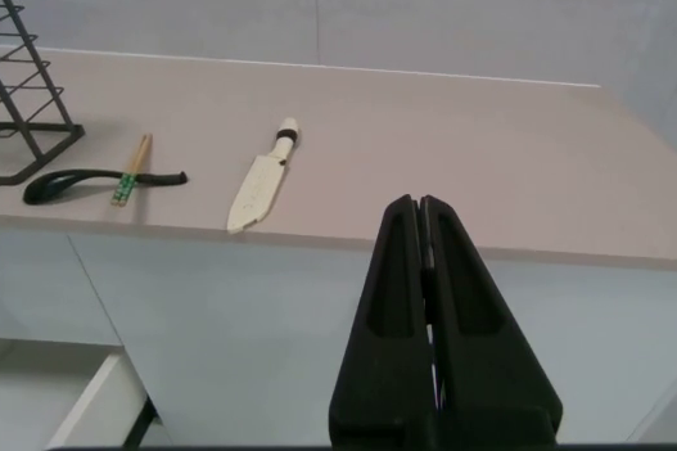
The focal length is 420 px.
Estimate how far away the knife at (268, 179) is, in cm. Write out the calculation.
Actual size ~ 4.2 cm
Edge pixels: (249, 170), (281, 185)
Apparent size = sqrt((281 - 249)**2 + (185 - 170)**2) = 35 px
Depth = focal length * actual size / apparent size = 420 * 4.2 / 35 = 50.4 cm
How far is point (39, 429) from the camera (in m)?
0.645
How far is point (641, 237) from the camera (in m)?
0.476
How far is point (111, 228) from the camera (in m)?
0.450
